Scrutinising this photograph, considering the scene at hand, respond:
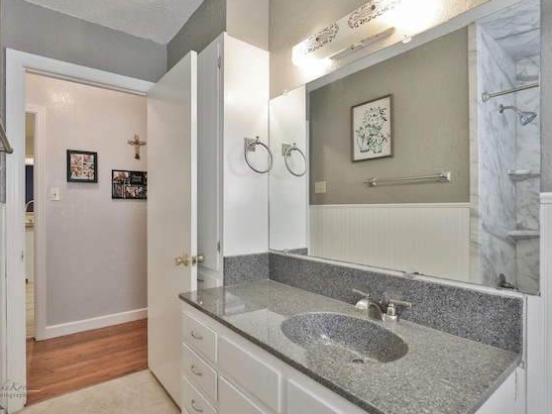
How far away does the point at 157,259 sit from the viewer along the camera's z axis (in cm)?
202

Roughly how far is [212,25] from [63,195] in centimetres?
213

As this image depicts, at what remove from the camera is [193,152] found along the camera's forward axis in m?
1.59

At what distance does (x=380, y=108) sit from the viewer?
1.32 m

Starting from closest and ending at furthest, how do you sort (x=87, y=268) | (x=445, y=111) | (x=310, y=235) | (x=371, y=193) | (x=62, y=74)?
(x=445, y=111) < (x=371, y=193) < (x=310, y=235) < (x=62, y=74) < (x=87, y=268)

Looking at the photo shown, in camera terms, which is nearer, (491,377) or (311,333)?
(491,377)

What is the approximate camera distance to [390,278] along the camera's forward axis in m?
1.20

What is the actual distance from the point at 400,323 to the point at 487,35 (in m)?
1.02

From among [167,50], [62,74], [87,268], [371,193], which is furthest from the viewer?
[87,268]

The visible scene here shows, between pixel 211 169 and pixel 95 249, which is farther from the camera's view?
pixel 95 249

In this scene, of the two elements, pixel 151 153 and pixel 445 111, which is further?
pixel 151 153

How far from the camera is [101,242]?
3.04 metres

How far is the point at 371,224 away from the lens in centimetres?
134

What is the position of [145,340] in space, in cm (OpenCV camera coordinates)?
(-117, 120, 277)

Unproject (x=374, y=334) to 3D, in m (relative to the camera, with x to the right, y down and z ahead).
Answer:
(0.35, 0.46, 1.11)

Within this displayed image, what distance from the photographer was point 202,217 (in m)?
1.82

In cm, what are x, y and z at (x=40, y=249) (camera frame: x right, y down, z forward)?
(-208, 37, 272)

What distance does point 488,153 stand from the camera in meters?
0.99

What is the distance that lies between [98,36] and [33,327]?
2.68 metres

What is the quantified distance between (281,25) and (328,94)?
0.58m

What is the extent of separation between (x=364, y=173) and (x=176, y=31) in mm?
1764

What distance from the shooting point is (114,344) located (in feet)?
8.78

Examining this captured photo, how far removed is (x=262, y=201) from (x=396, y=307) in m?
0.93
